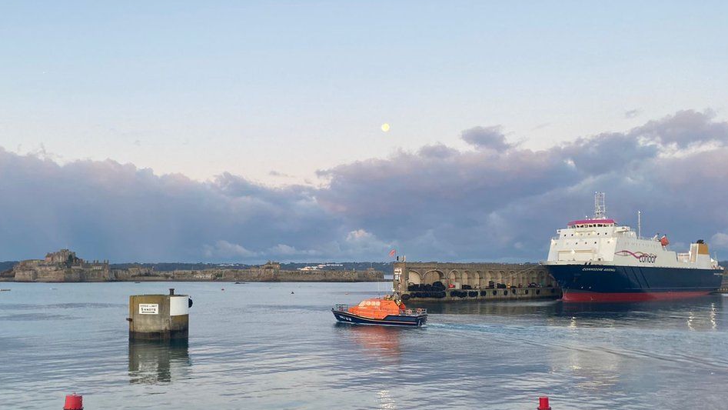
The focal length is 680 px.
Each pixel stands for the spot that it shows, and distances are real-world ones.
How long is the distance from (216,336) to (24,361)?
21.8 metres

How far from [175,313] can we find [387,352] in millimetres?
19807

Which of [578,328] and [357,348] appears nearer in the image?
[357,348]

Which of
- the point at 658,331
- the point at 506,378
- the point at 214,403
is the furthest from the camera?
the point at 658,331

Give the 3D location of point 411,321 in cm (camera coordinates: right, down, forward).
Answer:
(548, 1344, 7757)

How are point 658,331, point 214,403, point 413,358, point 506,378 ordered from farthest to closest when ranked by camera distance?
point 658,331, point 413,358, point 506,378, point 214,403

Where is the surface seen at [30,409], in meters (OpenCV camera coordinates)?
(-17.11, 10.50, 34.59)

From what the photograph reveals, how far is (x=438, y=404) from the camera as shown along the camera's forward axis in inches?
1416

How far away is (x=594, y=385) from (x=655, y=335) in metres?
32.6

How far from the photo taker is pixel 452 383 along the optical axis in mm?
42100

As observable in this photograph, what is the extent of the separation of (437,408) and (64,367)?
2909 centimetres

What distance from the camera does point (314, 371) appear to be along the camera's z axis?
154 ft

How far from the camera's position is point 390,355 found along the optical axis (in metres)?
55.9

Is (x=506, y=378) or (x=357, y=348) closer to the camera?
(x=506, y=378)

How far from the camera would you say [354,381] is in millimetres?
43371

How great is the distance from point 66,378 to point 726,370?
45.5 metres

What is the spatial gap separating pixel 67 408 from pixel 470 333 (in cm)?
4781

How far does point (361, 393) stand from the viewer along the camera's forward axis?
3928 cm

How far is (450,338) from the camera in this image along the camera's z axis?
220 ft

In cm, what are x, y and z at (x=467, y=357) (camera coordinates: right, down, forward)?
(829, 1217, 5395)

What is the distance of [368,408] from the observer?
35310 millimetres

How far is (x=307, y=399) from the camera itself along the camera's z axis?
122ft

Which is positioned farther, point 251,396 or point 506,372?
point 506,372
